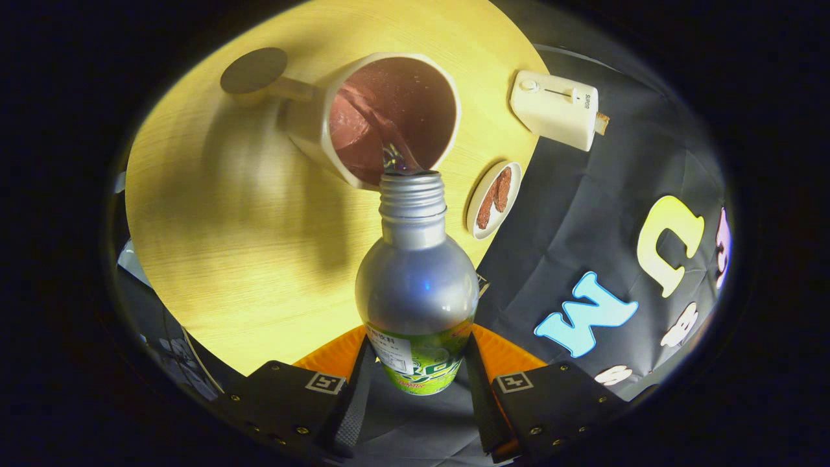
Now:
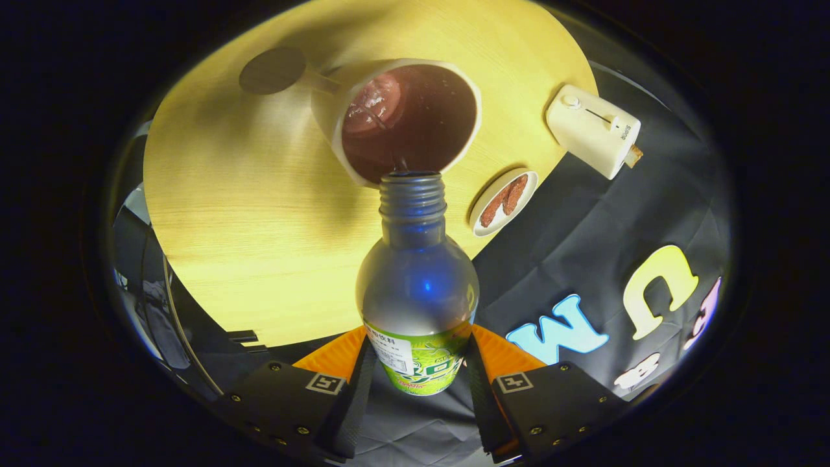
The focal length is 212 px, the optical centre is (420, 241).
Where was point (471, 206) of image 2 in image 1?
[465, 210]
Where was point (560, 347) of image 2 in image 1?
[593, 327]
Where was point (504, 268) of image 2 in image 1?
[512, 265]
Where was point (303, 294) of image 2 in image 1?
[320, 334]
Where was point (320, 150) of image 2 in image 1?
[302, 177]
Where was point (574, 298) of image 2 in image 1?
[591, 276]
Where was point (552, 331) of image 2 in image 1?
[579, 313]
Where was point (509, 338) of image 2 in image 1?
[538, 332]
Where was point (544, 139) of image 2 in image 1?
[515, 129]
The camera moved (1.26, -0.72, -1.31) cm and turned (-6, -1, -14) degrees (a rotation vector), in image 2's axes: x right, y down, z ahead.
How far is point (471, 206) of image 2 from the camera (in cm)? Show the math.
Same point in image 1: (465, 210)
Lens distortion: small
Without the rotation = (465, 210) rotated by (6, 1, 14) degrees = (479, 200)
Parallax in x = 479 - 471 = 8 px, too small to triangulate
Depth by eye ~ 39.9 cm
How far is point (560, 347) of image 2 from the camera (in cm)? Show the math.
Same point in image 1: (593, 327)
Lens distortion: too large to triangulate
Depth by eye ~ 49.8 cm
